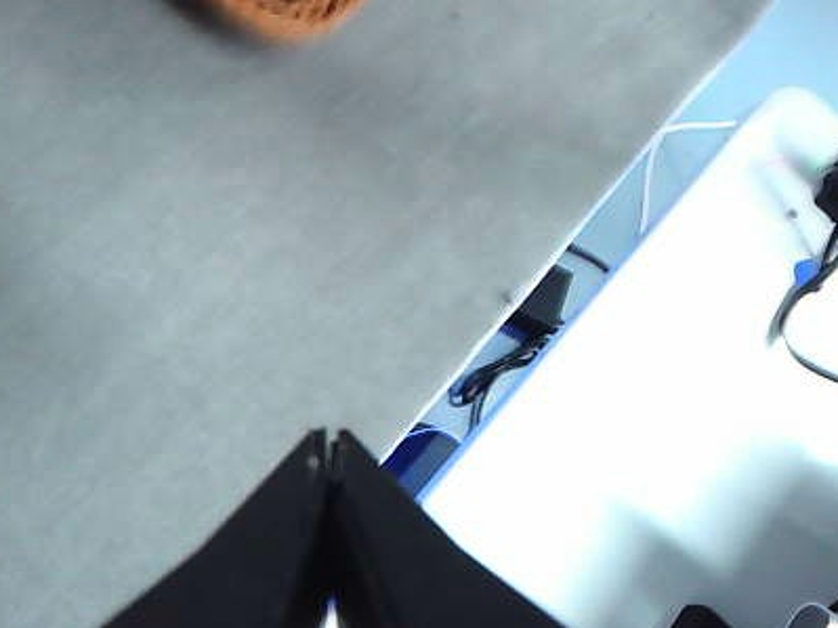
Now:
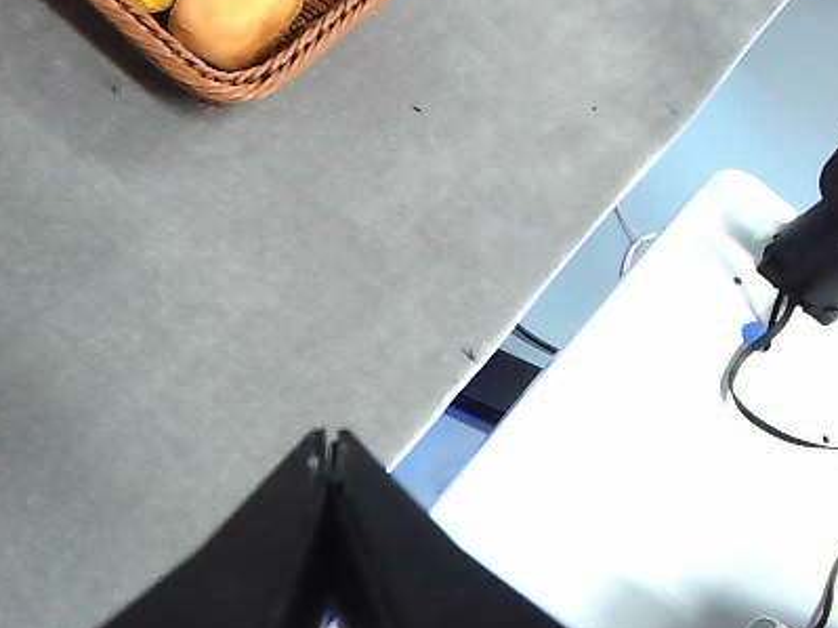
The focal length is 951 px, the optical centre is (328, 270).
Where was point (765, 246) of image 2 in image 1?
[825, 176]
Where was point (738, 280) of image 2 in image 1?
[792, 213]
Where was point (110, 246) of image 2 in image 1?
[116, 174]
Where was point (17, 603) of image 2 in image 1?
[24, 565]
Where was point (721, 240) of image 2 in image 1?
[775, 169]
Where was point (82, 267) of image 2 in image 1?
[86, 198]
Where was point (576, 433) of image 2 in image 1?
[613, 381]
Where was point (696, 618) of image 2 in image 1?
[728, 574]
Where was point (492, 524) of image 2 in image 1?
[521, 477]
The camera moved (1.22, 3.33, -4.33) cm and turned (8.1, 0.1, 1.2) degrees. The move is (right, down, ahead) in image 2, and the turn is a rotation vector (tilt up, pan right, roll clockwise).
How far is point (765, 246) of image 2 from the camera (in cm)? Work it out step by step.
Same point in image 1: (825, 176)
Lens distortion: small
With the camera's turn undone = (825, 176) rotated by (-8.1, -0.1, -1.2) degrees = (820, 300)
Shift in x = 820 - 765 = 55 px
Pixels from centre = 820 - 328 = 492 px
Depth = (focal length * move right - pixels from centre * move ahead) / shift = (951 * 1.22 - 492 * (-4.33)) / 55 = (1160.22 - (-2130.36)) / 55 = 3290.58 / 55 = 59.8 cm
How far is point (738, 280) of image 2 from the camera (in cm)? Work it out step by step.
Same point in image 1: (792, 213)
Lens distortion: small
With the camera's turn undone = (792, 213) rotated by (-8.1, -0.1, -1.2) degrees = (790, 338)
Shift in y = 338 - 280 = 58 px
Pixels from centre = 338 - 270 = 68 px
Depth = (focal length * move down - pixels from centre * move ahead) / shift = (951 * 3.33 - 68 * (-4.33)) / 58 = (3166.83 - (-294.44)) / 58 = 3461.27 / 58 = 59.7 cm
